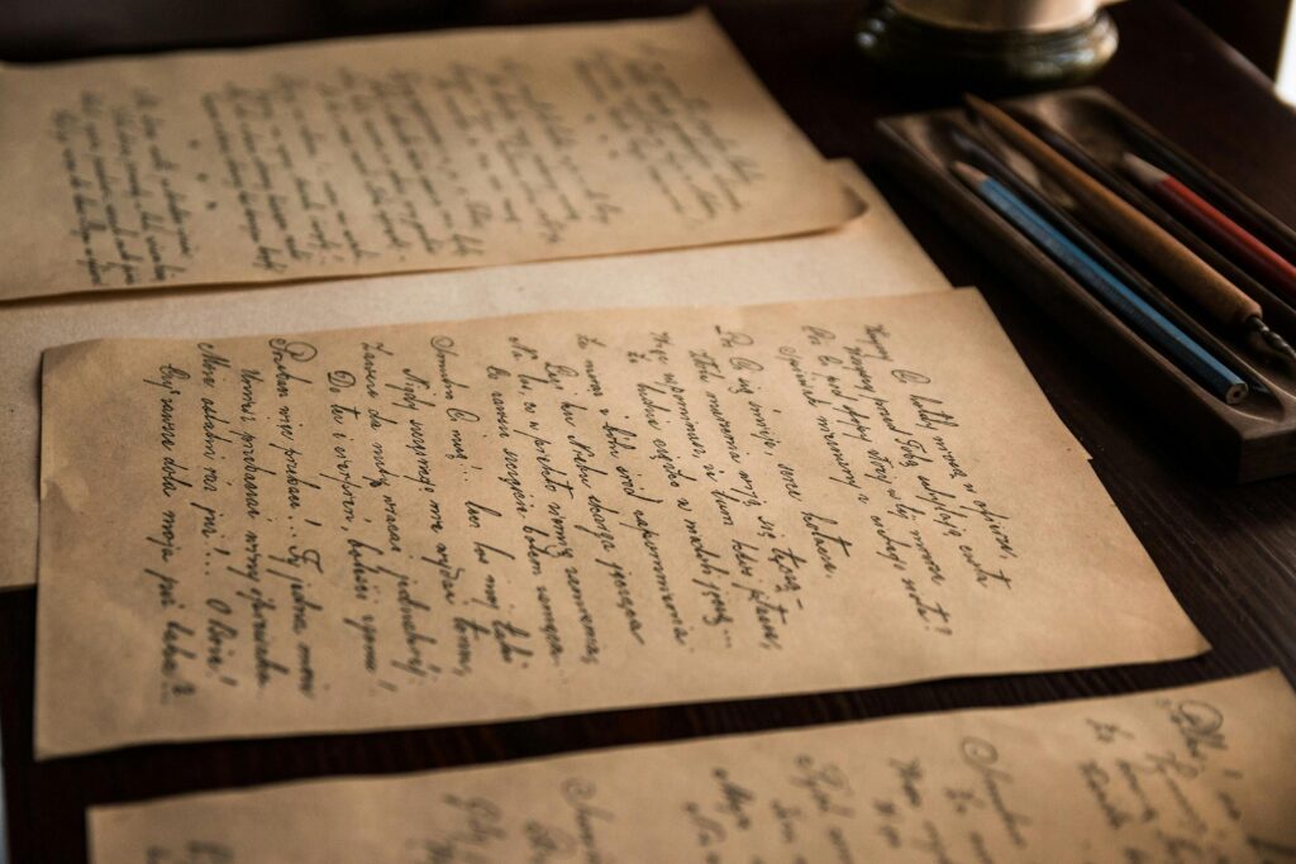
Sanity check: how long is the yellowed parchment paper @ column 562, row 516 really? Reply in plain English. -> The length of the yellowed parchment paper @ column 562, row 516 is about 0.275 m.
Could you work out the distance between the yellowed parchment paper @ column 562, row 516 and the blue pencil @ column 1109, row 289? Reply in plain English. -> In the real scene, the yellowed parchment paper @ column 562, row 516 and the blue pencil @ column 1109, row 289 are separated by 0.181 m, point to point.
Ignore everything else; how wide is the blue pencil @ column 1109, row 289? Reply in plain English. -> The width of the blue pencil @ column 1109, row 289 is 0.007 m.
